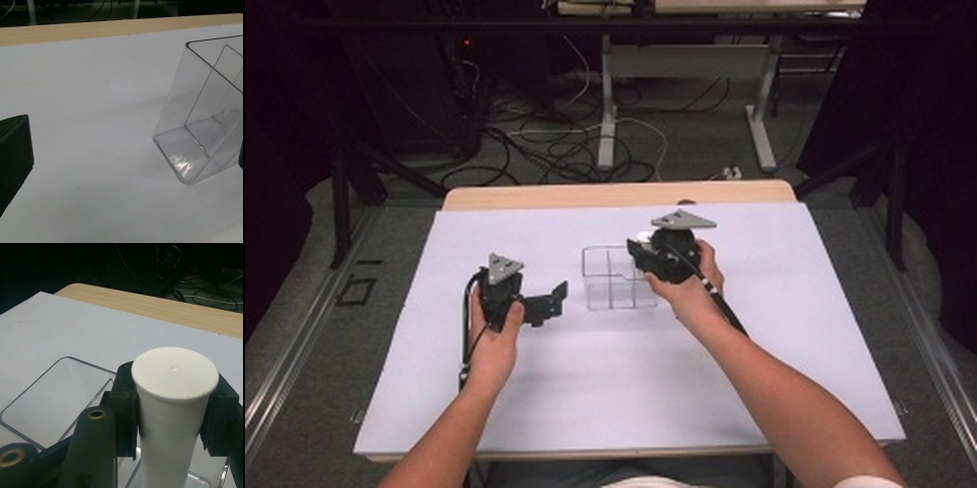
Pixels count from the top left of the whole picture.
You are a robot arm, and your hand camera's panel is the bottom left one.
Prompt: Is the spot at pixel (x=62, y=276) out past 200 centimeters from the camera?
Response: no

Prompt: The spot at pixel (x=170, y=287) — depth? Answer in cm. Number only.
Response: 164.2

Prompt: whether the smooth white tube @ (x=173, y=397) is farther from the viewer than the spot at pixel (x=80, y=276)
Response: no

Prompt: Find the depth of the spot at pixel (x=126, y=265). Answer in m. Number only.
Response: 1.337

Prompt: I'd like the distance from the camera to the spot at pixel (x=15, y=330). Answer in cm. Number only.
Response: 40.9

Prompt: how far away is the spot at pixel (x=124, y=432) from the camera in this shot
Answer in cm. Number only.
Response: 7.6

